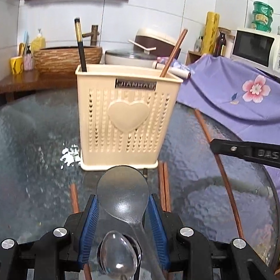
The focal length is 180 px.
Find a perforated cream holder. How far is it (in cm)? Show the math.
Position in the image: (128, 123)
Opposite edges: (79, 118), (171, 114)
Span in the image = sqrt((171 - 79)^2 + (118 - 114)^2) = 92 px
Actual span: about 12.9 cm
Distance from the camera = focal length * actual span / span in the image = 180 * 12.9 / 92 = 25.2 cm
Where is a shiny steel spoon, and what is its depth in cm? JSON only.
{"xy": [123, 197], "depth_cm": 11.5}
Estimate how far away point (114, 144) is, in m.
0.267
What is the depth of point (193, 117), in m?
0.534
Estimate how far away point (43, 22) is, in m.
0.879
